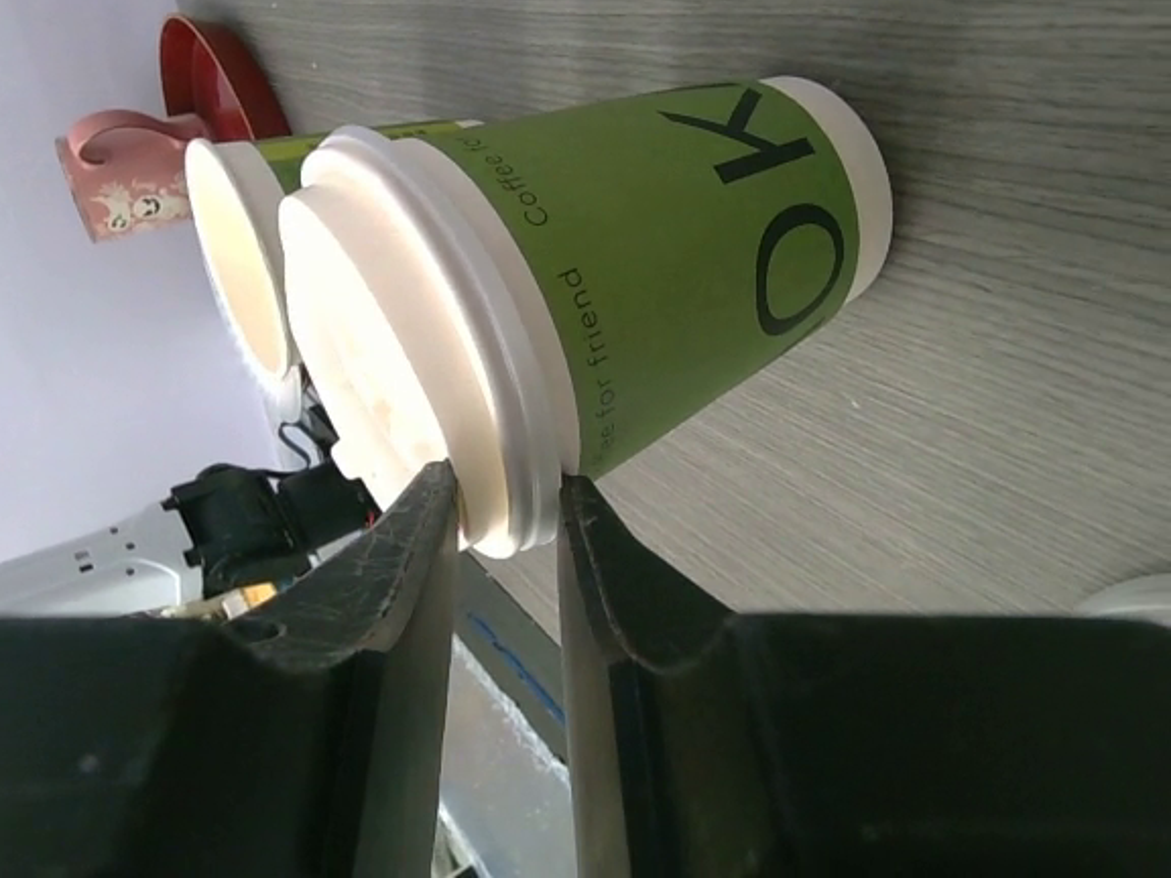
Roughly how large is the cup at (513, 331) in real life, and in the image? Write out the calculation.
Physical size: about 13.0 cm
Edges: (303, 357), (862, 289)
Size in the image = sqrt((862 - 303)^2 + (357 - 289)^2) = 563 px
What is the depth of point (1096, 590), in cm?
17.5
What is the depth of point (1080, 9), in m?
0.141
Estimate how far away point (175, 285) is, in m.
0.815
